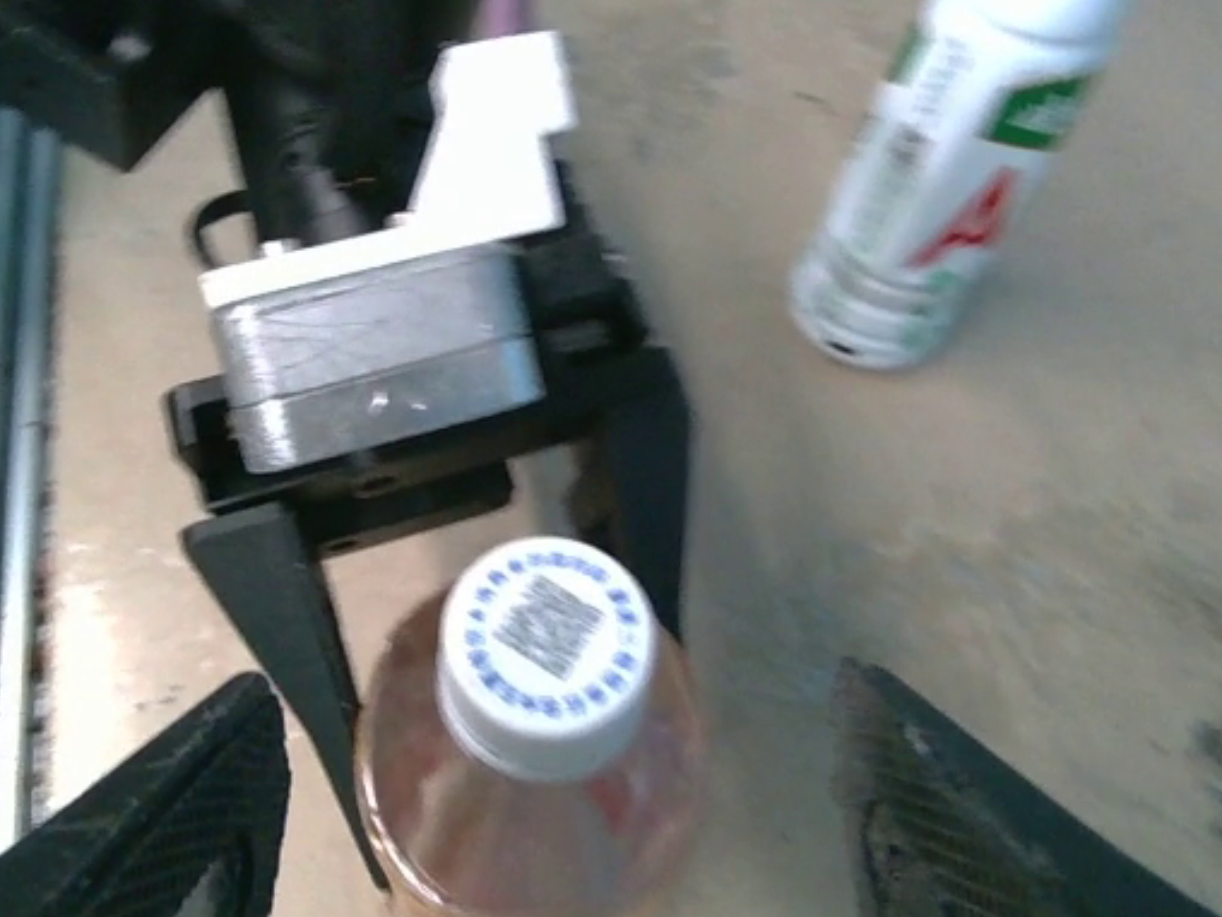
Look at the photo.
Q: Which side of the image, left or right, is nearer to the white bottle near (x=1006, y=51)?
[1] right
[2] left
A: 1
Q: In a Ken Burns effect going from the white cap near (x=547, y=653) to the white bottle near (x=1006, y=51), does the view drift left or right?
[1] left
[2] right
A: 2
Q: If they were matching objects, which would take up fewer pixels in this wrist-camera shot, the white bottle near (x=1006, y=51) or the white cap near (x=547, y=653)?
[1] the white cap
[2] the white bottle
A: 2
